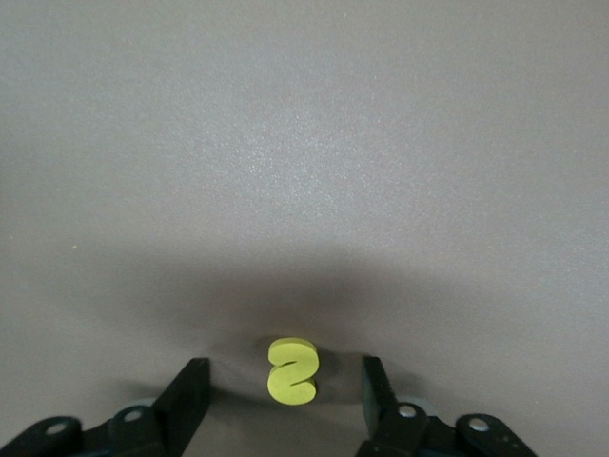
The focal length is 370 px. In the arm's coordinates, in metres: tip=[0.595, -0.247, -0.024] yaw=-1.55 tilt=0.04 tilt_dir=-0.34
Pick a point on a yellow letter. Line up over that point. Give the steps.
Yellow letter: pixel (295, 359)
Spot straight below the gripper: (284, 372)
Gap right in the picture ≈ 0.005 m
Gap up in the picture ≈ 0.014 m
Picture right, in the arm's axes = (cos(yaw), sin(yaw)) = (cos(-1.55), sin(-1.55)) = (0.021, -1.000)
Picture up, in the arm's axes = (-sin(yaw), cos(yaw)) = (1.000, 0.021)
Move = gap right × picture right + gap up × picture up = 0.005 × (0.021, -1.000) + 0.014 × (1.000, 0.021) = (0.014, -0.005) m
Target = tip + move = (0.595, -0.247) + (0.014, -0.005) = (0.609, -0.252) m
Length of the move = √(0.014² + (-0.005)²) = 0.015 m
Lined up before the move (within 0.02 m)? 0.015 < 0.02, so yes
